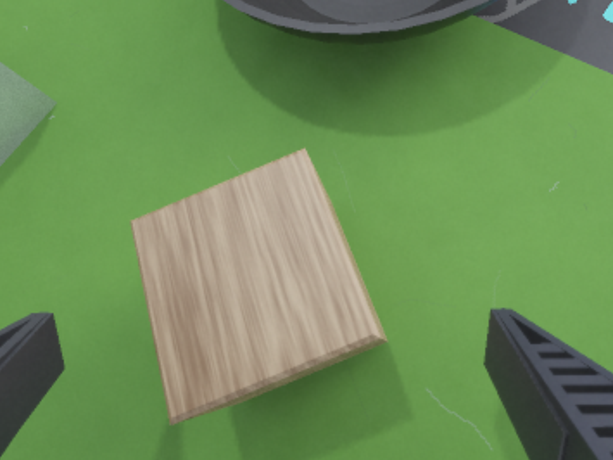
Along its own axes, the gripper should go toward the block by 5 millimetres left and 6 millimetres up.
The straight-line distance between the gripper tips and the spot at pixel (347, 274) is 20 millimetres.
In the pointing direction, the distance still to close between the jaws and the block is 8 millimetres.
